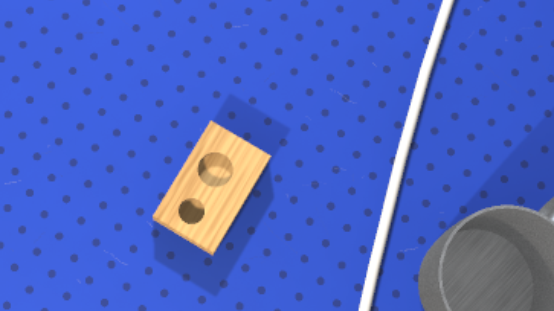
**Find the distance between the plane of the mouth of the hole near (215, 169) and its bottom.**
About 0.2 in.

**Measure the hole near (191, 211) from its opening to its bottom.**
About 0.4 in.

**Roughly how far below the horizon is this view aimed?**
About 79°.

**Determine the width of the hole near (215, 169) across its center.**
About 0.8 in.

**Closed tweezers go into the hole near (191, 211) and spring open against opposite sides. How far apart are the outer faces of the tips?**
About 0.6 in.

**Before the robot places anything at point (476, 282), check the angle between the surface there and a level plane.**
About 0°.

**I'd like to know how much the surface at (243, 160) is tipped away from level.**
About 0°.

